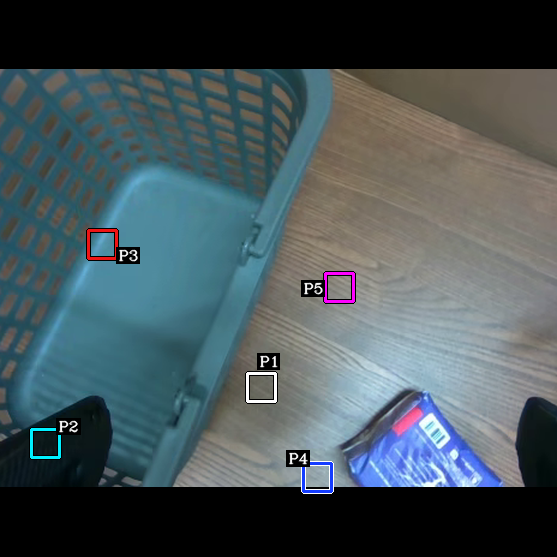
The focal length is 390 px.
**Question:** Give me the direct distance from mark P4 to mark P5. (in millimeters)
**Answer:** That's roughly 238 millimeters.

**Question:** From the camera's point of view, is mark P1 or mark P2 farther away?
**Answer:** Mark P1 is further away.

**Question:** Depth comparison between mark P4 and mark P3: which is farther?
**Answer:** Probably mark P3.

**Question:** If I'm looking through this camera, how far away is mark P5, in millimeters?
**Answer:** I'd estimate 519 millimeters.

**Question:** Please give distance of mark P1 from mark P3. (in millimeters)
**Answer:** 282 millimeters or so.

